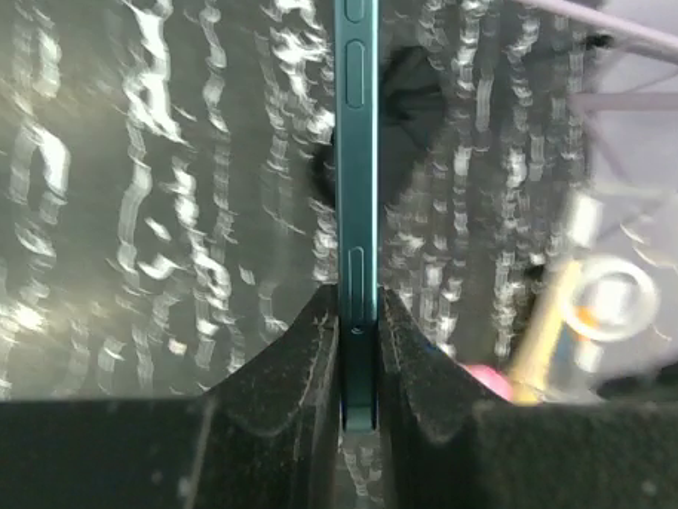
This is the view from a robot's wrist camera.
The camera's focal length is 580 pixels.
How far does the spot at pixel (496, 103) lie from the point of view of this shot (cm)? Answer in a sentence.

The distance from the camera to the spot at pixel (496, 103) comes out to 57.6 cm.

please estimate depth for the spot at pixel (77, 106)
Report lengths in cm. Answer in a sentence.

In this image, the depth of the spot at pixel (77, 106) is roughly 26.8 cm.

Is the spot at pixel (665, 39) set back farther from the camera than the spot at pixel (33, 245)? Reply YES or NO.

YES

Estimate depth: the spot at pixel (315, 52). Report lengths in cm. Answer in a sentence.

From where the picture was taken, the spot at pixel (315, 52) is about 37.6 cm away.

